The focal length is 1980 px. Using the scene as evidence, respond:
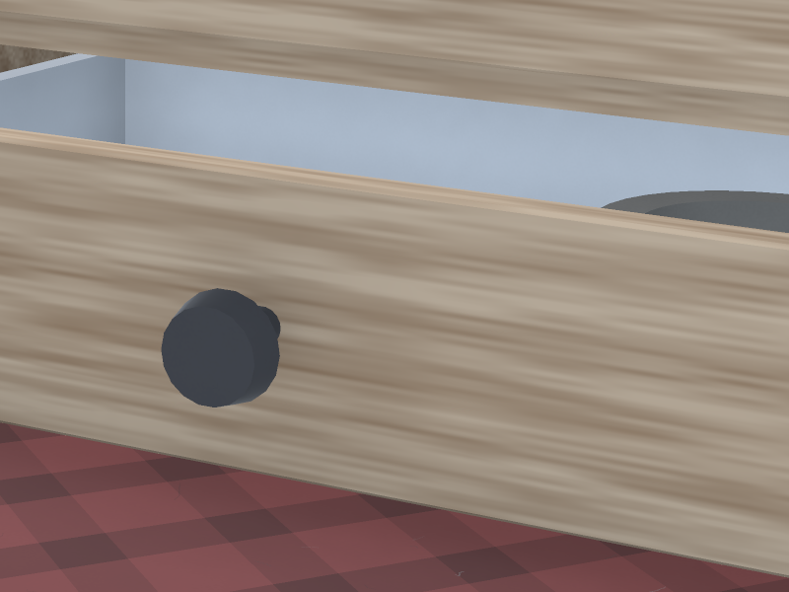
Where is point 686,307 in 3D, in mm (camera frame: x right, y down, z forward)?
(64, 2, 433)

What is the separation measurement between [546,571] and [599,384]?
5.1 cm

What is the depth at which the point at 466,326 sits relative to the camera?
1.491 feet

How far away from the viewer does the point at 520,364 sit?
0.452 m

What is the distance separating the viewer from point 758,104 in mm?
528

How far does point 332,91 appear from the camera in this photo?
687 mm

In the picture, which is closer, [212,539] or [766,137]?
[212,539]

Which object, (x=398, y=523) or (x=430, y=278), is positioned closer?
(x=430, y=278)

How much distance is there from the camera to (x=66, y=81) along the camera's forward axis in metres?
0.681

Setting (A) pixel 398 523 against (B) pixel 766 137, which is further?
(B) pixel 766 137

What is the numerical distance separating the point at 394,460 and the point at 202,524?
2.05 inches

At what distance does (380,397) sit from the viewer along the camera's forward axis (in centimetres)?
46.8

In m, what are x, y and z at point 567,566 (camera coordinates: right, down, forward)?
(0.041, 0.064, 0.469)

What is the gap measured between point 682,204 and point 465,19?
85 millimetres

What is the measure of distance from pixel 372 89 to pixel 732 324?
27.5cm

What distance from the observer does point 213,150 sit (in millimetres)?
711

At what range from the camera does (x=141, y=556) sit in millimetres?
464

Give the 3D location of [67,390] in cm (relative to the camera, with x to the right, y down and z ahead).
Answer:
(-8.3, 2.4, 50.2)

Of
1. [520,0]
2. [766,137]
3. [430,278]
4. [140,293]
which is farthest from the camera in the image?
[766,137]

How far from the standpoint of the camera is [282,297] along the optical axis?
0.471 m

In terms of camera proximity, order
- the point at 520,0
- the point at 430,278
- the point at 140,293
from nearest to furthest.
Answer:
the point at 430,278 < the point at 140,293 < the point at 520,0

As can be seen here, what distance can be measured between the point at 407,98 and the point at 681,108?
15.9 cm
